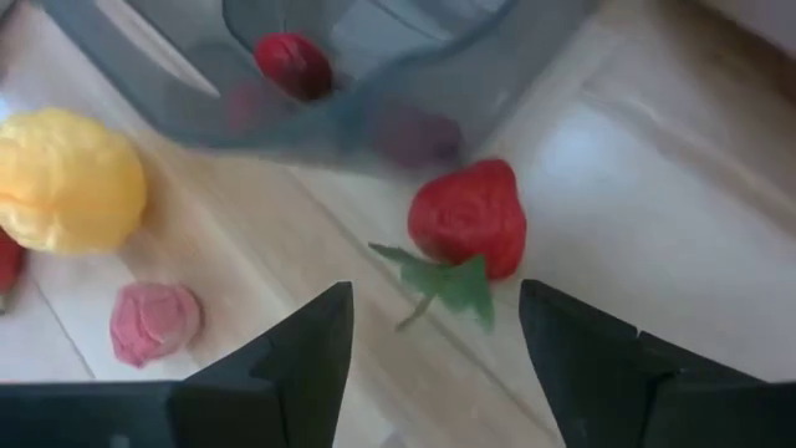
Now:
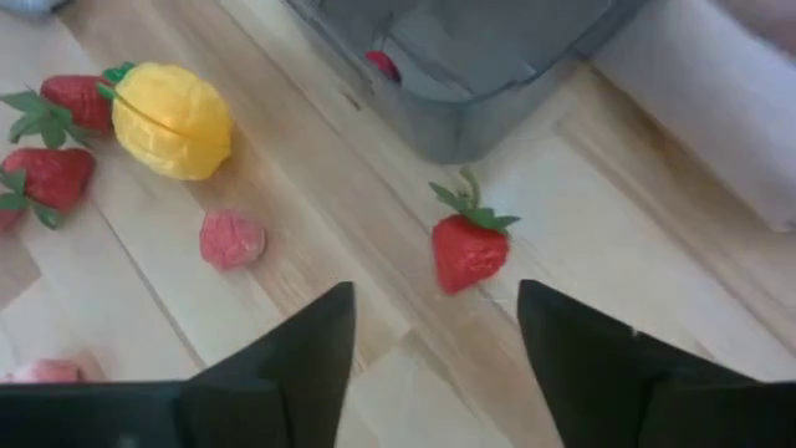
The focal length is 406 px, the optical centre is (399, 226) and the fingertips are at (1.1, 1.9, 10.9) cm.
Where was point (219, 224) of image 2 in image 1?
[123, 313]
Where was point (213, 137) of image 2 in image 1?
[99, 197]
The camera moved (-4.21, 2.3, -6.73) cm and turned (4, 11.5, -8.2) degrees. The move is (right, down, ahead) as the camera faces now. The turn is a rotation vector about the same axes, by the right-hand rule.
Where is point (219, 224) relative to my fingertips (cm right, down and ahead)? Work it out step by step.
Match in image 1: (123, 313)
Lens distortion: small
Corrected for the turn = (123, 313) rotated by (-4, -11.5, 8.2) degrees = (-38, 307)
Disparity in x = -38 - 219 = -257 px
Pixels from centre = -38 - 399 = -437 px
Depth = (focal length * move right - pixels from centre * move ahead) / disparity = (406 * (-4.21) - (-437) * (-6.73)) / (-257) = (-1709.26 - 2941.01) / (-257) = -4650.27 / (-257) = 18.1 cm
Right of the camera = (x - centre x) * depth / focal length = (219 - 399) * 18.1 / 406 = -8.0 cm
Down from the camera = (y - centre y) * depth / focal length = (224 - 226) * 18.1 / 406 = -0.1 cm
Offset = (right, down, depth) - fingertips = (-8.0, -0.1, 18.1) - (1.1, 1.9, 10.9) = (-9.1, -2.0, 7.2) cm
Would the fingertips close on that exact spot? no
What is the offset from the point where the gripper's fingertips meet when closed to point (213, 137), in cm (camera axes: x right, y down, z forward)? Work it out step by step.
Match in image 1: (99, 197)
Lens distortion: small
Corrected for the turn = (99, 197) rotated by (-4, -11.5, 8.2) degrees = (-41, 165)
Disparity in x = -41 - 213 = -254 px
Pixels from centre = -41 - 399 = -440 px
Depth = (focal length * move right - pixels from centre * move ahead) / disparity = (406 * (-4.21) - (-440) * (-6.73)) / (-254) = (-1709.26 - 2961.2) / (-254) = -4670.46 / (-254) = 18.4 cm
Right of the camera = (x - centre x) * depth / focal length = (213 - 399) * 18.4 / 406 = -8.4 cm
Down from the camera = (y - centre y) * depth / focal length = (137 - 226) * 18.4 / 406 = -4.0 cm
Offset = (right, down, depth) - fingertips = (-8.4, -4.0, 18.4) - (1.1, 1.9, 10.9) = (-9.5, -5.9, 7.5) cm
Would the fingertips close on that exact spot? no
